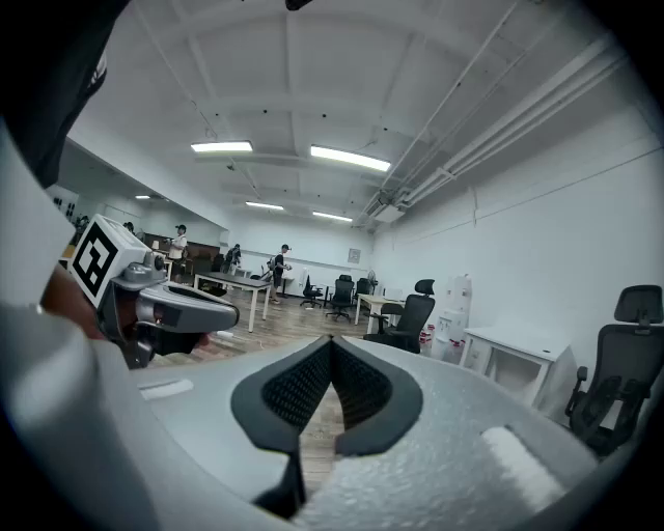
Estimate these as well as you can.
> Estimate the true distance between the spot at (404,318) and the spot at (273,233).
524.1 cm
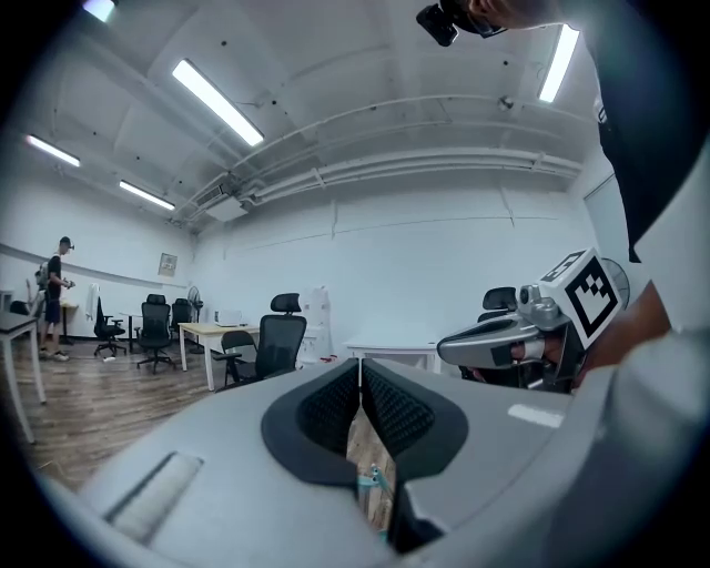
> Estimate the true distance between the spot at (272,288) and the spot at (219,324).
101.0 cm
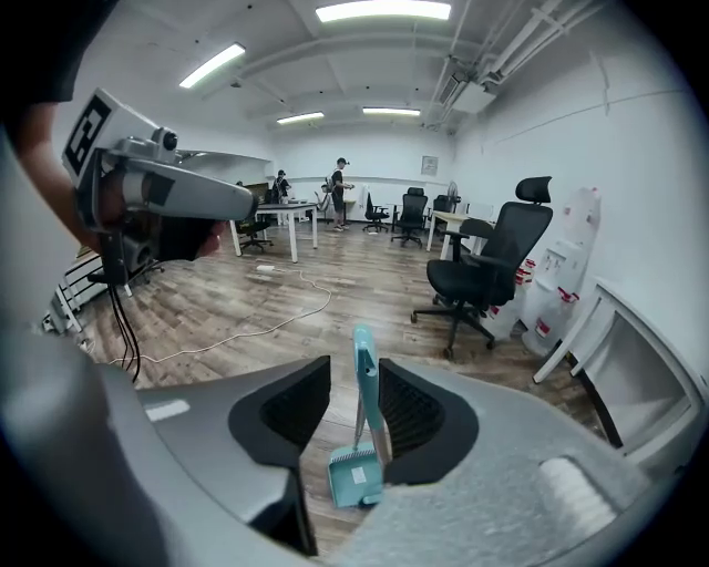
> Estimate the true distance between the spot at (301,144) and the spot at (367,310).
558.2 cm
